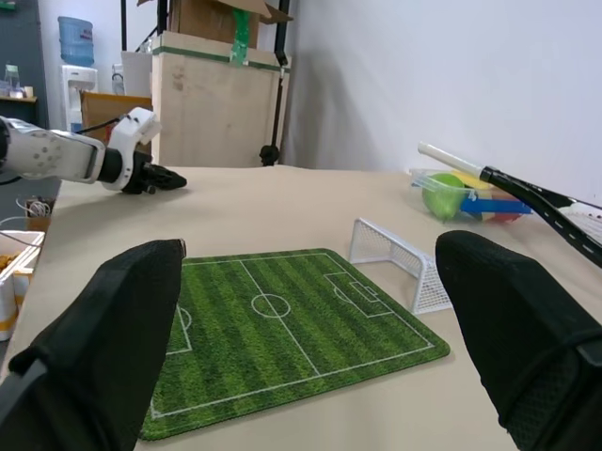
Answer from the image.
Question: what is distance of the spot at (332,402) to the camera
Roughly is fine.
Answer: 225 mm.

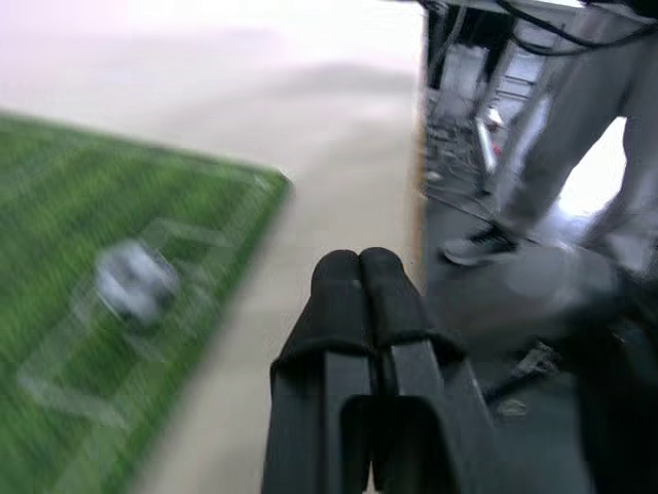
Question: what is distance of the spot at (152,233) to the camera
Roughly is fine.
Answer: 166 mm.

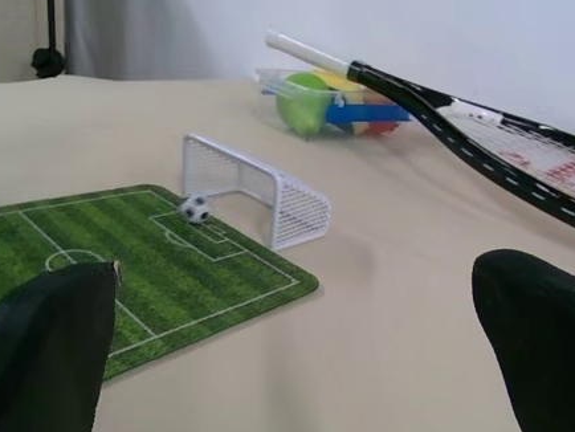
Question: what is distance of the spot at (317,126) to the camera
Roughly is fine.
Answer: 653 mm.

